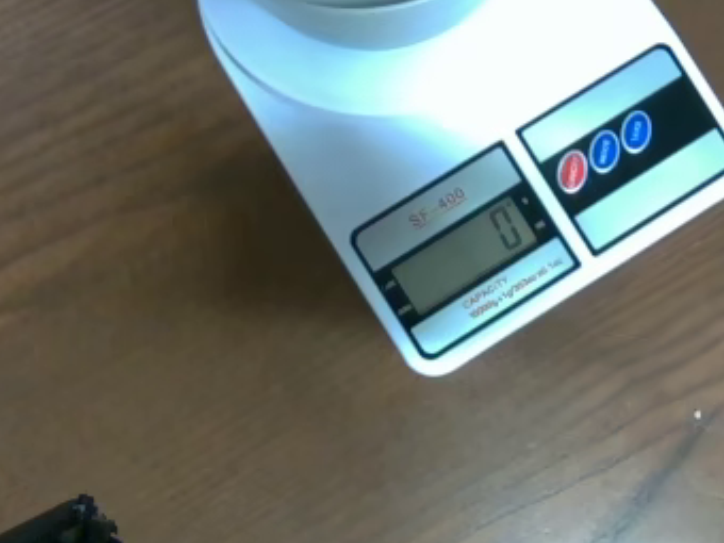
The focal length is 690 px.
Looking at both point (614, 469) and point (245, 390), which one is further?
point (245, 390)

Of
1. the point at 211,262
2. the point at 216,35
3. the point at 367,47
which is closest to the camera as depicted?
the point at 367,47

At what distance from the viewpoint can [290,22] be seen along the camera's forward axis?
24.1 centimetres

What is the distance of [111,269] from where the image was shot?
29.0 cm

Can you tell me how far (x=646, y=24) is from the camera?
0.836 ft

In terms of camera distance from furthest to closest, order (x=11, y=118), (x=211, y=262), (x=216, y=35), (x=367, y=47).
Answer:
(x=11, y=118) → (x=211, y=262) → (x=216, y=35) → (x=367, y=47)

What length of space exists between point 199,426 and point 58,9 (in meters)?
0.189

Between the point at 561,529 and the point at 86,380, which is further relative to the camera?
the point at 86,380

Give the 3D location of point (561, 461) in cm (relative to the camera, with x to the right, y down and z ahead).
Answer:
(7.5, 7.1, 25.0)

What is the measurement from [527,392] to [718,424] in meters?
0.073

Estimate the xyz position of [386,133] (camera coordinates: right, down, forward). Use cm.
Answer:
(1.0, -5.1, 26.0)

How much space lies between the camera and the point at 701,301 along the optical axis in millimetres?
253

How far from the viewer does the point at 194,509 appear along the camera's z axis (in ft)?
0.875

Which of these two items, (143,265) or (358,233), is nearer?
(358,233)

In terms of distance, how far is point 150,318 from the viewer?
0.284 m

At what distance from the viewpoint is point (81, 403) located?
0.923 ft

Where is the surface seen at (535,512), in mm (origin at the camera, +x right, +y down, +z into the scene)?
(65, 90, 247)

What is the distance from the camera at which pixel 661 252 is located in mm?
259

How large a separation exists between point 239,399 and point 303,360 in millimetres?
29

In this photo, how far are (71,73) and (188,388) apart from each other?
0.470 feet

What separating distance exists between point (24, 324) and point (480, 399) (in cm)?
18.3

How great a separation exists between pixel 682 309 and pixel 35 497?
259mm

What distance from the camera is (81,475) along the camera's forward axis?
276mm
